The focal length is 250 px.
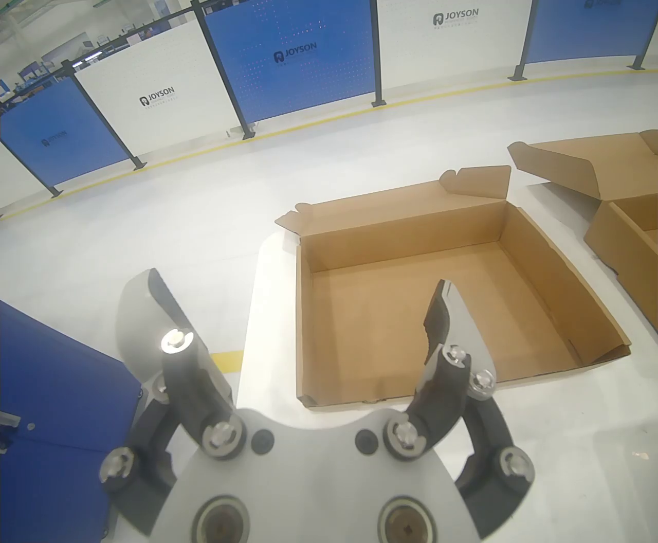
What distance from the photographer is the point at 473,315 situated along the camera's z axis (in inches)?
12.36

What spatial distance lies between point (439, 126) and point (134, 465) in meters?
2.791

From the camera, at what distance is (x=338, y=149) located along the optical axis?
232.4 cm

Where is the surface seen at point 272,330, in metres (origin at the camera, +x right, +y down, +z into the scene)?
(-0.069, 0.089, 0.364)

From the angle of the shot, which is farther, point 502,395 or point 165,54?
point 165,54

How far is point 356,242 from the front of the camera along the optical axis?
1.267ft

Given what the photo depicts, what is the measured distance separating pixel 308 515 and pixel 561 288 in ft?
1.191

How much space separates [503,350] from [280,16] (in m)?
3.095

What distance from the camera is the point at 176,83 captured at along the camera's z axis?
2.562 metres

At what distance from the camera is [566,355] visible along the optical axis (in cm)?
25.9

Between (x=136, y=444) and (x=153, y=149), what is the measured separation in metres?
4.145

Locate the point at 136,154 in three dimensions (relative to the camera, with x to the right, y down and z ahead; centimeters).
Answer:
(-248.2, -157.7, 321.1)

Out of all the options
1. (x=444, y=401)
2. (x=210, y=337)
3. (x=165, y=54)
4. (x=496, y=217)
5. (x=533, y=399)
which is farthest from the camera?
(x=165, y=54)

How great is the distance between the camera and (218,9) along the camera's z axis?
2.114 m

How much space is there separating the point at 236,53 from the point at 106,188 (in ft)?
7.754

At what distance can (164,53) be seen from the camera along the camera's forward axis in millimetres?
2328

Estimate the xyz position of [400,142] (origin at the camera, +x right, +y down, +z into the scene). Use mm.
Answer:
(719, -1135, 2154)

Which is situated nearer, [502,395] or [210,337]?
[502,395]

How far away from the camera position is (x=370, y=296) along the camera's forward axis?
1.198 feet

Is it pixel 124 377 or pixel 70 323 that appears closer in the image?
pixel 124 377

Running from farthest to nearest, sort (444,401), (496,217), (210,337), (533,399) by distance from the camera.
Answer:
(210,337) → (496,217) → (533,399) → (444,401)

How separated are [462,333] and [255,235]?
5.842ft

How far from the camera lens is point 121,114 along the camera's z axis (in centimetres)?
277.3
